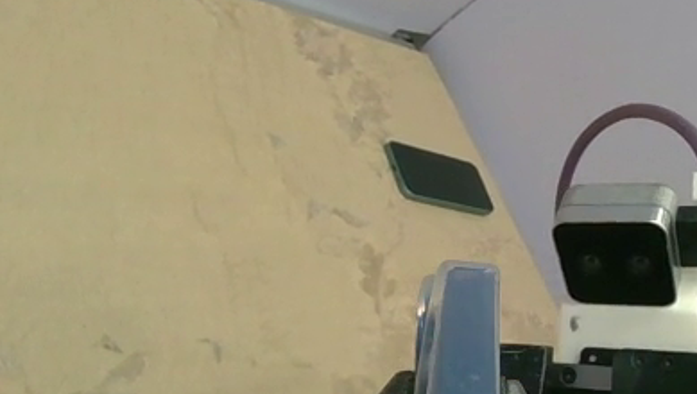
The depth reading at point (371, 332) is 25.5 inches.
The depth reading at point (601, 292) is 10.6 inches.
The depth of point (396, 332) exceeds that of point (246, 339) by 4.3 inches.
